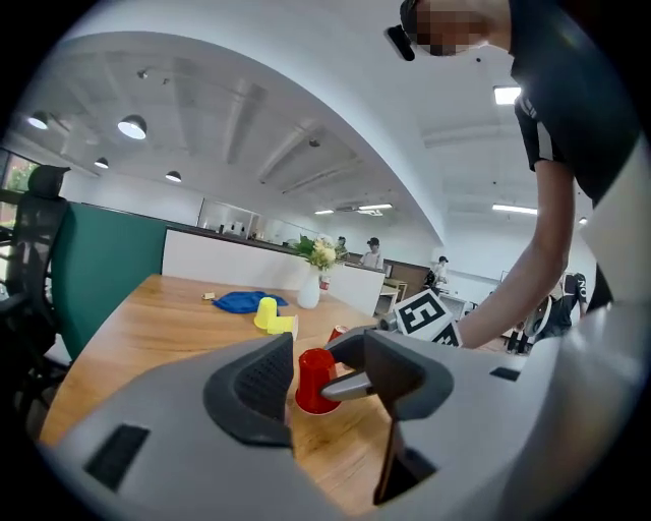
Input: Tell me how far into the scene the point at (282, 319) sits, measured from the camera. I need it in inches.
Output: 15.8 inches
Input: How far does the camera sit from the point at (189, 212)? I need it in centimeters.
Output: 387.8 centimeters
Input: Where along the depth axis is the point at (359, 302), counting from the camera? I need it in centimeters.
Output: 139.3 centimeters
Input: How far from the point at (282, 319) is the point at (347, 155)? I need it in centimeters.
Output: 370.5 centimeters
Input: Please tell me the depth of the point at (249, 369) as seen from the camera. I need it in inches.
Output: 2.5 inches
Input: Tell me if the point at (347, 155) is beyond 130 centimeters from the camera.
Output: Yes
